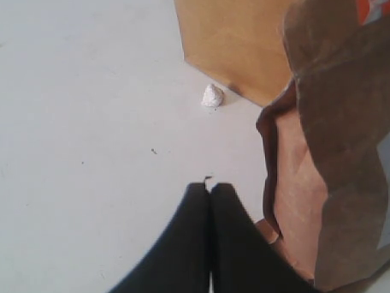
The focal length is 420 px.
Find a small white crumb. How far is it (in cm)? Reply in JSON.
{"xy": [212, 96], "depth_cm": 35.0}
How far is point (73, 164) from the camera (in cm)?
33.1
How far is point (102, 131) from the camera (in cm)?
35.4
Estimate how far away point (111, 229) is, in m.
0.28
